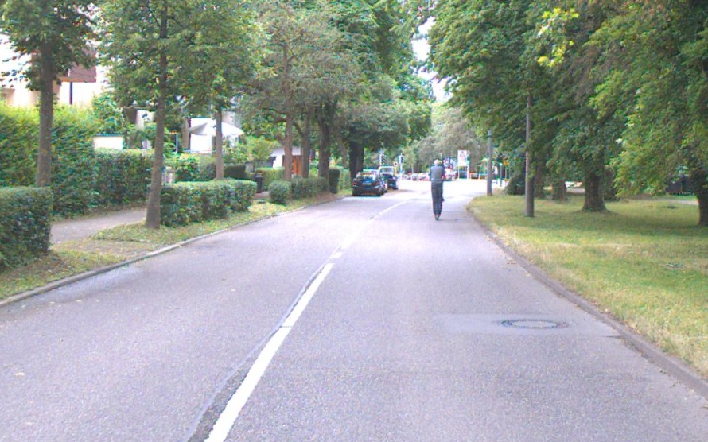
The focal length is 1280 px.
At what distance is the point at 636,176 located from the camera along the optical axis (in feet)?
72.6

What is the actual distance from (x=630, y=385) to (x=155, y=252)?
15.7m

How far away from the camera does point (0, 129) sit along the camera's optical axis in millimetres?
27001

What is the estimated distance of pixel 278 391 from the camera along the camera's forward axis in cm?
904

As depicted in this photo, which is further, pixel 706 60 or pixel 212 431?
pixel 706 60

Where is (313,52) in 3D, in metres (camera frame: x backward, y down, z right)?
(-54.00, -6.74, -1.67)

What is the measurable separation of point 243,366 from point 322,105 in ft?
181

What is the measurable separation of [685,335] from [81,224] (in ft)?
76.2

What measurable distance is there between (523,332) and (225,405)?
15.1ft

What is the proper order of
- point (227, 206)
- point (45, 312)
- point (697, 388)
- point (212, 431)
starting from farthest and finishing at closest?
point (227, 206), point (45, 312), point (697, 388), point (212, 431)

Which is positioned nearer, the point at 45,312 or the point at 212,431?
the point at 212,431

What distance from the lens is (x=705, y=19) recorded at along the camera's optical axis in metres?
21.4

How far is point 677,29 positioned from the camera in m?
21.6

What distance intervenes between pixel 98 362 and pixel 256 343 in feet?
5.16

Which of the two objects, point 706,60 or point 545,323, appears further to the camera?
point 706,60

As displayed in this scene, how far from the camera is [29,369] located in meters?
10.1

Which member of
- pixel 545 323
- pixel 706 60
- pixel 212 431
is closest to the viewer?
pixel 212 431

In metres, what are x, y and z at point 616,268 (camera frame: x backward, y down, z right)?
(-18.91, 0.67, 3.90)

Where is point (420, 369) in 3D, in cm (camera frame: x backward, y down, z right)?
(-1007, 110, 52)

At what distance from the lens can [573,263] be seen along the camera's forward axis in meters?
19.4

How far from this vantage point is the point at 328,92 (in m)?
59.5

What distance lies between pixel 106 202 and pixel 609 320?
2578 cm

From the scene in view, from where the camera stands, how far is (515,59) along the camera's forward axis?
33.5m
